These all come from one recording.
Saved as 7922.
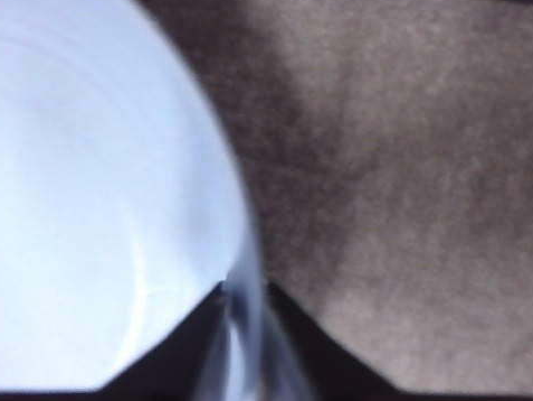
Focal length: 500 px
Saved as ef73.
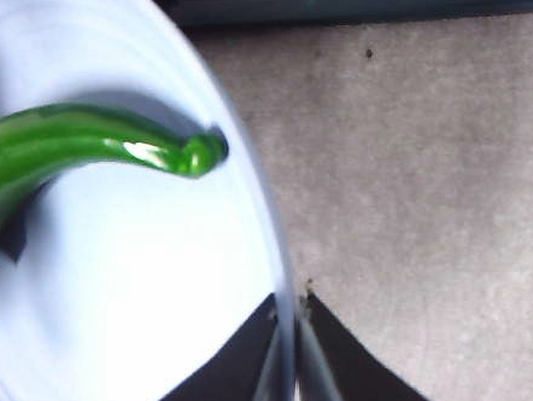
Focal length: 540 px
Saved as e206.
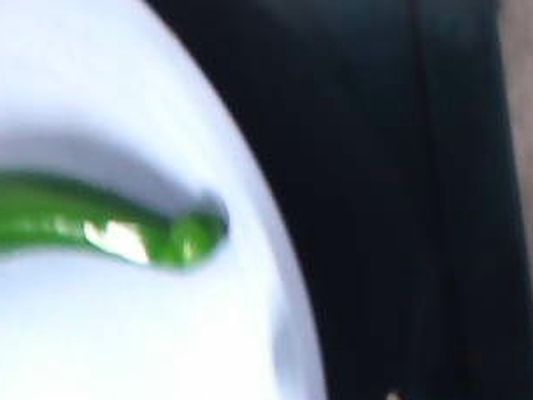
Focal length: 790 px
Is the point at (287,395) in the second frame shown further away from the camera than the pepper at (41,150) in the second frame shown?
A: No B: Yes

A

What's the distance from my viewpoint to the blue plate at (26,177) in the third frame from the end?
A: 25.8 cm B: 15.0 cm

B

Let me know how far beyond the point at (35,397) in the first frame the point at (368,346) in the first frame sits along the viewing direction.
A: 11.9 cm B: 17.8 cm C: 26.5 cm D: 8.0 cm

D

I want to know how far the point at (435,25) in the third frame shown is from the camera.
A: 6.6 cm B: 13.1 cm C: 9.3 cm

B

